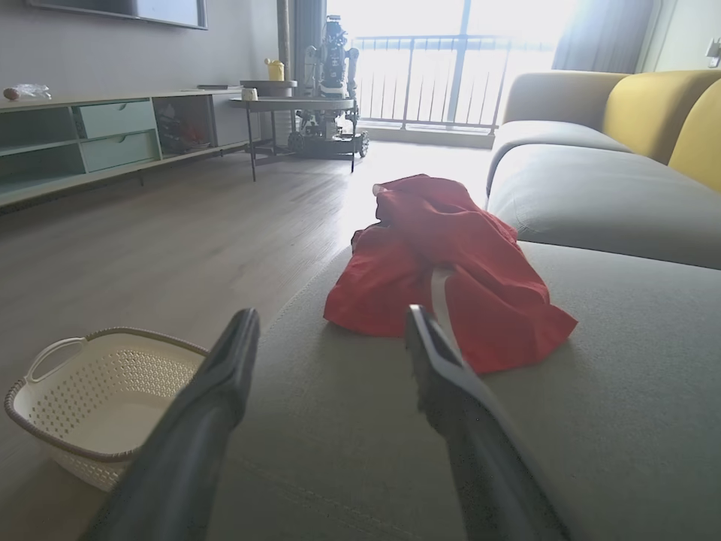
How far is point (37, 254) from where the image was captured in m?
1.26

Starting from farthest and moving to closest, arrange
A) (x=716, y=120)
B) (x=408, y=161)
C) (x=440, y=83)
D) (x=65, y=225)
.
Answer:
(x=440, y=83) → (x=408, y=161) → (x=65, y=225) → (x=716, y=120)

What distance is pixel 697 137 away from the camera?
1229mm

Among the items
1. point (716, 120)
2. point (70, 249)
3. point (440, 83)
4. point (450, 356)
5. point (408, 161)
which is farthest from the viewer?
point (440, 83)

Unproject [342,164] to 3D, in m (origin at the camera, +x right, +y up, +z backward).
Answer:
(-0.134, 0.783, -2.677)

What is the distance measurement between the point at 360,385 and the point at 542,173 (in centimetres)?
92.7

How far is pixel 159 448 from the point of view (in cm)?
6.3

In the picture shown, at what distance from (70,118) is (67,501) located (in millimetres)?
1582

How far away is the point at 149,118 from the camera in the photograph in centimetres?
179.2

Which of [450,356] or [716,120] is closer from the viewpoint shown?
[450,356]

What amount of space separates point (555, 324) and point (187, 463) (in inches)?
13.12

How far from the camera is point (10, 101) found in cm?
127.9

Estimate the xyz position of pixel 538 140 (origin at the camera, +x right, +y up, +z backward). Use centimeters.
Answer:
(76.9, 56.6, -163.9)

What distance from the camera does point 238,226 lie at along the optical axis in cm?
157.3

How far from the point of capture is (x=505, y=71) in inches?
125.08

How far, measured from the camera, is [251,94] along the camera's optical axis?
2067 millimetres

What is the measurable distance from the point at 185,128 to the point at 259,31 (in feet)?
4.17

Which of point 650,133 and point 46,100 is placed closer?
point 46,100

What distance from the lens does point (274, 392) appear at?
0.983ft

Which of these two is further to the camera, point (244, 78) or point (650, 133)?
point (244, 78)

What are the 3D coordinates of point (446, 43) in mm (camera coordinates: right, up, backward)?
(759, 2008, -3232)

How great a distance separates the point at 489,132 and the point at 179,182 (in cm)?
262.0

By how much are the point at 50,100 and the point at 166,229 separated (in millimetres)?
701
